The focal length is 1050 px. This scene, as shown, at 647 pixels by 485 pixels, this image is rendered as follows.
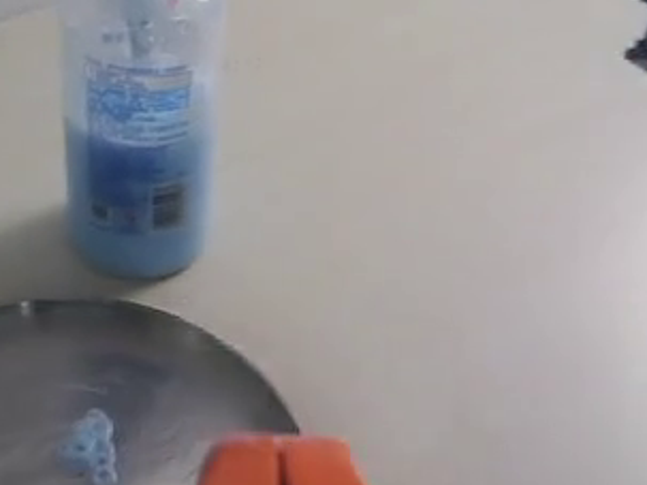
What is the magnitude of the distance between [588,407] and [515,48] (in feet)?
1.21

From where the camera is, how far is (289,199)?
0.68 meters

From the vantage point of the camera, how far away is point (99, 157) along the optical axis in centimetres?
55.5

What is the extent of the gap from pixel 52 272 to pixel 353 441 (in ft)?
0.67

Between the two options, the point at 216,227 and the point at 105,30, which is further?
the point at 216,227

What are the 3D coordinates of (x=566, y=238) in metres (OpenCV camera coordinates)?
(0.158, -0.003, 0.692)

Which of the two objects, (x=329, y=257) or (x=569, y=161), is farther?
(x=569, y=161)

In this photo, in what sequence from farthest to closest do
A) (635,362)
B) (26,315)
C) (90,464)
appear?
(635,362) → (26,315) → (90,464)

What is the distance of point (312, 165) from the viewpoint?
0.71 metres

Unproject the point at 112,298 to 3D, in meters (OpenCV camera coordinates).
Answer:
(-0.121, 0.032, 0.598)

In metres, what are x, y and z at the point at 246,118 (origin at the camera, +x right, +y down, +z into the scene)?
(-0.055, -0.088, 0.742)

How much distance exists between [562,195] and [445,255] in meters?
0.11

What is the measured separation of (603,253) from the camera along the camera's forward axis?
0.69 m

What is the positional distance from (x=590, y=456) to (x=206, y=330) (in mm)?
218

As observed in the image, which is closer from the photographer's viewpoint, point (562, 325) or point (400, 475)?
point (400, 475)

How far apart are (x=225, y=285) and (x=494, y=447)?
180 millimetres

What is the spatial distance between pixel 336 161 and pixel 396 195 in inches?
1.96

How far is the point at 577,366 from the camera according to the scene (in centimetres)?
60.9

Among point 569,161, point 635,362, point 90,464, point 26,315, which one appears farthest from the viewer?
point 569,161

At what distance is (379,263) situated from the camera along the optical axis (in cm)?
64.9

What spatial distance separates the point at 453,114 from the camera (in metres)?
0.78

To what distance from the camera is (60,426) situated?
52.2cm

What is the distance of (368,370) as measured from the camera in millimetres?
584
